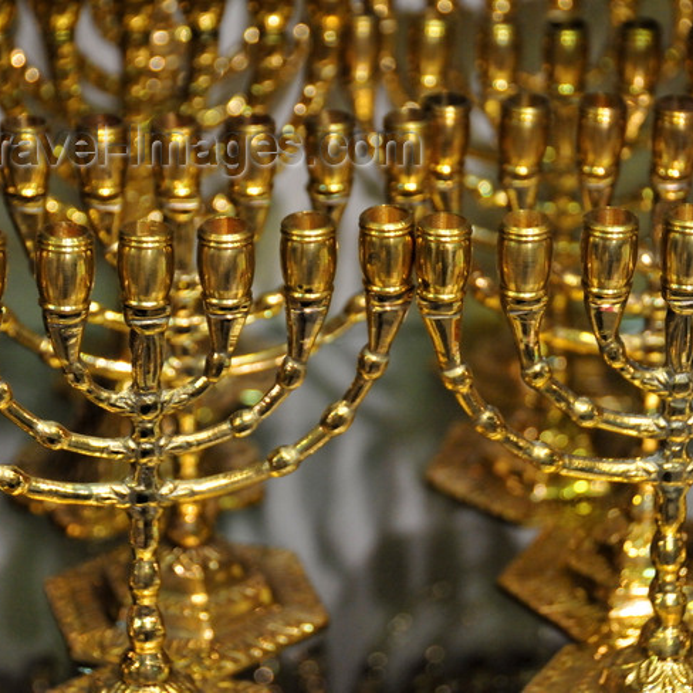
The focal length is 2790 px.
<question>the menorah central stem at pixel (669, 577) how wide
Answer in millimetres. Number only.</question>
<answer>13</answer>
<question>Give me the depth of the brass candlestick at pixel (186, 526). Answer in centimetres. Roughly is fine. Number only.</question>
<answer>123</answer>
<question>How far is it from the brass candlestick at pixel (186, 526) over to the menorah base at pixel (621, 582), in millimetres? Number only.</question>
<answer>192</answer>
